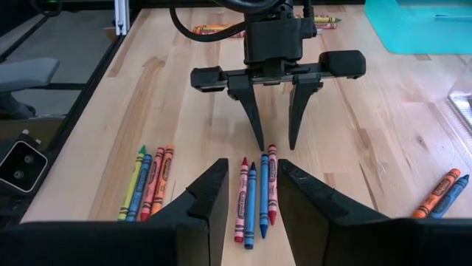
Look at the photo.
Relative to the teal bin located at (420, 26), is the camera's pointing error a leftward one?
yes

If horizontal pixel positions are counted from the image's left edge, is the blue crayon located at (446, 202)'s value smaller or larger than the gripper's?
larger

If the robot's rightward approach in the camera view was meant to end in line with the blue crayon located at (446, 202), which error did it make, stopped short or overshot?
stopped short

